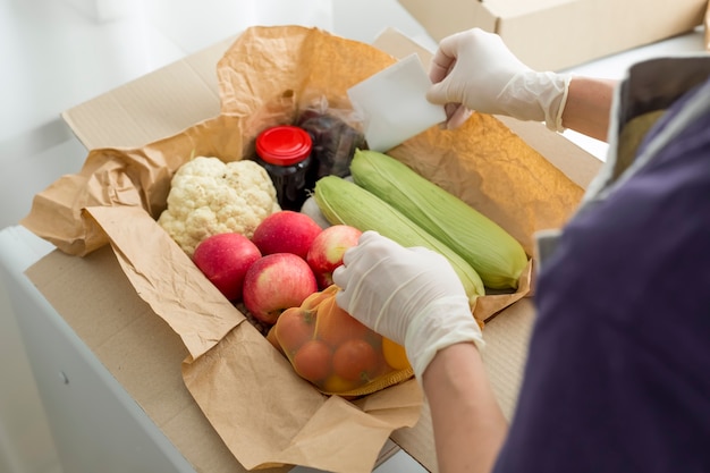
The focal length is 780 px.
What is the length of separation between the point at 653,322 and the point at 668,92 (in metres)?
0.20

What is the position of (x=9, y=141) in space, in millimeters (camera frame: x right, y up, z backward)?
(-505, 139, -1143)

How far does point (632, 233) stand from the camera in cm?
35

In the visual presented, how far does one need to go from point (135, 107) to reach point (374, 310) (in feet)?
1.57

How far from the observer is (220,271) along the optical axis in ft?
2.87

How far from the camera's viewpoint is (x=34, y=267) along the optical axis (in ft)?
2.89

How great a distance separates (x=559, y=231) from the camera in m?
0.40

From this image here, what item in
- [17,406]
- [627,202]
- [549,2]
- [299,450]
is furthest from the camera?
[17,406]

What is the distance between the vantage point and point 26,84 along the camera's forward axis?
1.12 metres

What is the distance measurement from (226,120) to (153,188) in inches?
4.9

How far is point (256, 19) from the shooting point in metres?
1.29

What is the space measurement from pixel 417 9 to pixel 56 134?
0.59 m

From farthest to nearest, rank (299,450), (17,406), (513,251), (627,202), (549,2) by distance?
(17,406) → (549,2) → (513,251) → (299,450) → (627,202)

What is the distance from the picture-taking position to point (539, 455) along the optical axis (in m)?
0.39

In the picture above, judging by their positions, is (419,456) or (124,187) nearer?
(419,456)

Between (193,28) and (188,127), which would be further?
(193,28)

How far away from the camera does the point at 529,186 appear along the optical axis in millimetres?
934

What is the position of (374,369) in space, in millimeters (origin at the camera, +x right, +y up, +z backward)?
(20, -131, -772)

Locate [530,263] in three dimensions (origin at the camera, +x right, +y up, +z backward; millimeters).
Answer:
(202, -31, -902)

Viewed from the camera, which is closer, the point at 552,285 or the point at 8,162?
the point at 552,285

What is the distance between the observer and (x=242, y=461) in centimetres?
70

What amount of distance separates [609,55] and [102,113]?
0.77 meters

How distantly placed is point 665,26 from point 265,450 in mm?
949
